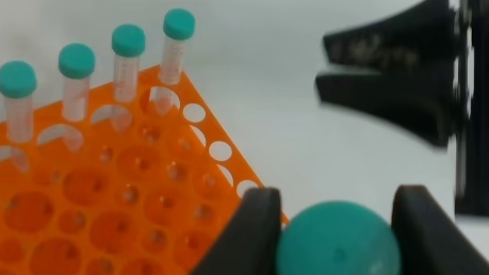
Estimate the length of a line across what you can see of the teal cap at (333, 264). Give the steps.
Real size: about 2.0 cm
Edges: (276, 264), (401, 264)
Size in pixels = 401 - 276 = 125 px
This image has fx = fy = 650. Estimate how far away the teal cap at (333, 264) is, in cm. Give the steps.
Distance from the camera = focal length * real size / size in pixels = 650 * 2.0 / 125 = 10.4 cm
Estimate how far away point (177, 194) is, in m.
0.431
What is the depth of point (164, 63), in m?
0.443
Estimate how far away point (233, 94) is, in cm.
52.7
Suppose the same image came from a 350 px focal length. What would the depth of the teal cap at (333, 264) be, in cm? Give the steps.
Distance from the camera = focal length * real size / size in pixels = 350 * 2.0 / 125 = 5.6 cm
